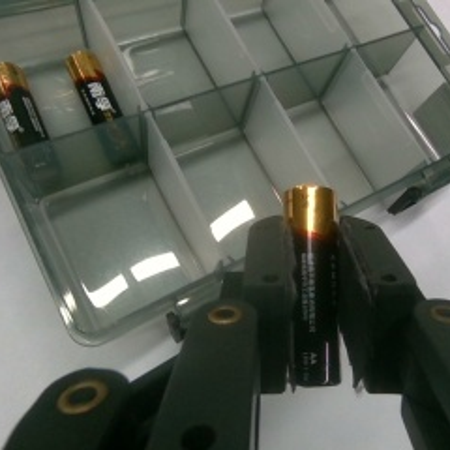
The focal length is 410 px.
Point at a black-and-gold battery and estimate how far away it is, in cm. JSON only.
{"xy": [96, 94], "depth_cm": 16.8}
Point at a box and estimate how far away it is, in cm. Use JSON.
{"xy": [312, 62], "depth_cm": 17.4}
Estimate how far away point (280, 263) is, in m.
0.079
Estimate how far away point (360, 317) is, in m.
0.075
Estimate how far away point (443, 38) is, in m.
0.205
